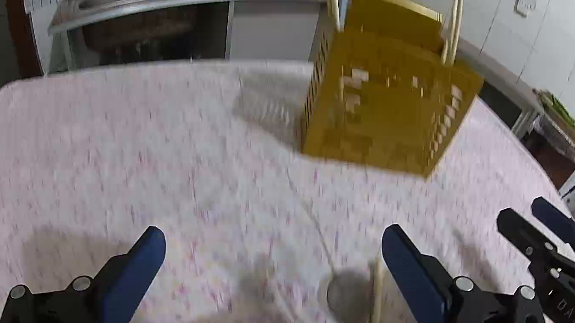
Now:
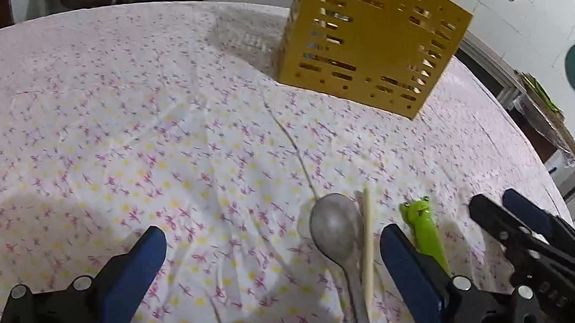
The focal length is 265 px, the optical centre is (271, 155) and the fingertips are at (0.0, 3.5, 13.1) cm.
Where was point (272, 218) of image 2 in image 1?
[297, 291]
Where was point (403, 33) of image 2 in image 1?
[416, 104]
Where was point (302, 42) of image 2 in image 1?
[322, 120]
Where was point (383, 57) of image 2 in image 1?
[398, 127]
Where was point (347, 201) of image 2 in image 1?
[359, 273]
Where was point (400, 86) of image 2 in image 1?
[414, 151]
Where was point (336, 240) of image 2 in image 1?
[348, 307]
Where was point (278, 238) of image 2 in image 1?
[301, 307]
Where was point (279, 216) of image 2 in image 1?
[302, 289]
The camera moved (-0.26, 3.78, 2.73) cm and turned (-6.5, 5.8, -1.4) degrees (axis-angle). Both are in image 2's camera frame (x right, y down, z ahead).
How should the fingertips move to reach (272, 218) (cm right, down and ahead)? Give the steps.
In image 1: (297, 291)
Lens distortion: too large to triangulate
Depth ≈ 14.4 cm
Right of the camera = (x − centre x) × depth ÷ focal length = (272 − 271) × 14.4 ÷ 265 = 0.1 cm
Down from the camera = (y − centre y) × depth ÷ focal length = (218 − 155) × 14.4 ÷ 265 = 3.4 cm
Offset = (right, down, depth) − fingertips = (0.1, 3.4, 14.4) − (0.0, 3.5, 13.1) = (0.1, -0.1, 1.3) cm
Is that point where the fingertips would close? maybe
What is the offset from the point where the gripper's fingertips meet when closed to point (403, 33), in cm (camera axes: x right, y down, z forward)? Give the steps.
In image 1: (416, 104)
Lens distortion: too large to triangulate
Depth ≈ 18.6 cm
Right of the camera ≈ 11.0 cm
Down from the camera ≈ -10.2 cm
Offset = (right, down, depth) − fingertips = (11.0, -10.2, 18.6) − (0.0, 3.5, 13.1) = (11.0, -13.7, 5.5) cm
Is that point where the fingertips would close? no
